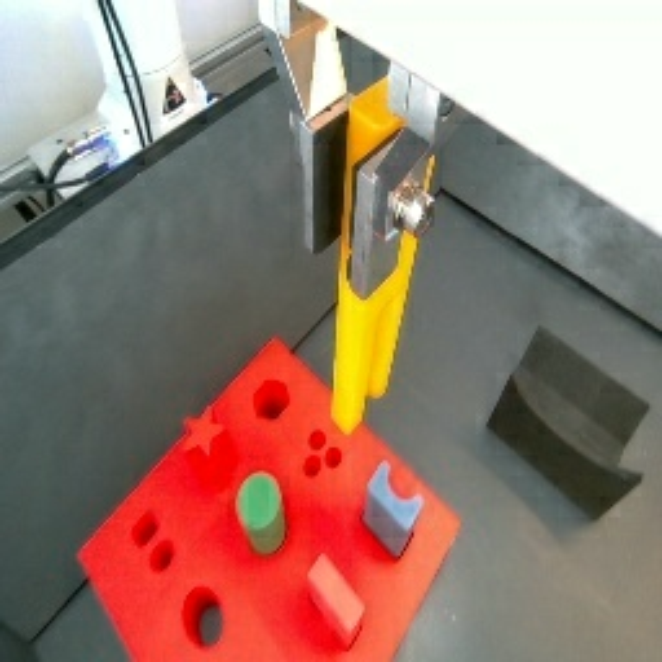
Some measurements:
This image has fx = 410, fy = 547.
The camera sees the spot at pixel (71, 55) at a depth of 70 cm.
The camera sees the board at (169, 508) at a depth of 35 cm.
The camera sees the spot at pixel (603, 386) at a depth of 43 cm.
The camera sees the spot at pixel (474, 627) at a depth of 35 cm.
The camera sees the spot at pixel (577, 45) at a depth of 6 cm.
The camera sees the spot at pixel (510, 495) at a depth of 41 cm.
